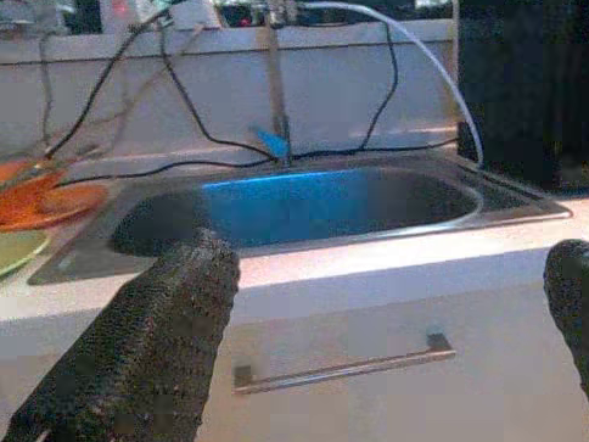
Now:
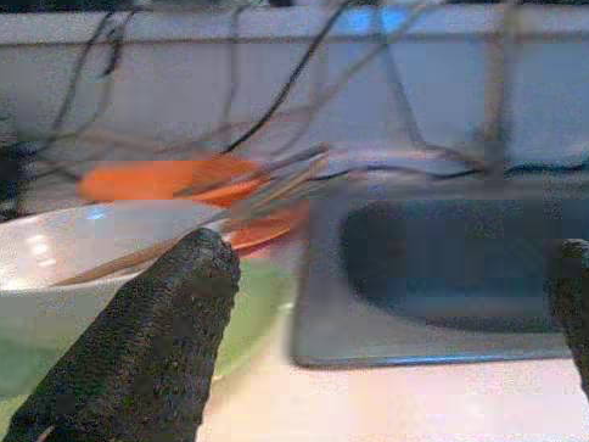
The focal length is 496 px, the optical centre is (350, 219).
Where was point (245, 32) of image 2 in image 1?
[52, 55]
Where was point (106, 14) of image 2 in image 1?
out of view
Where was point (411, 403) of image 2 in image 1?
[93, 294]
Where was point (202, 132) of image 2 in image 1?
[26, 141]
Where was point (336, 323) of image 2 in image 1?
[76, 262]
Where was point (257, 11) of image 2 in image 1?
[61, 38]
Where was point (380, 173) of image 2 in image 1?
[192, 167]
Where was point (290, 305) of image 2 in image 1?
[50, 255]
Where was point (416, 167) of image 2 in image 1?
[217, 159]
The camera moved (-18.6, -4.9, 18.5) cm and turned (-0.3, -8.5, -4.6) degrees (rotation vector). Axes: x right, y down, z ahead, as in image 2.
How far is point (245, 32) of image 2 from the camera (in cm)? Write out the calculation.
Same point in image 1: (52, 55)
Lens distortion: small
Corrected for the turn = (52, 55) rotated by (0.3, 8.5, 4.6) degrees = (157, 45)
Shift in x = 157 - 245 = -88 px
Pixels from centre = 157 - 350 = -193 px
Depth = (focal length * move right - pixels from centre * move ahead) / shift = (496 * (-18.6) - (-193) * 18.5) / (-88) = (-9225.6 - (-3570.5)) / (-88) = -5655.1 / (-88) = 64.3 cm
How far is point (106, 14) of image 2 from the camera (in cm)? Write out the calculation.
Same point in image 1: out of view, so can't triangulate
Estimated depth: about 62.5 cm
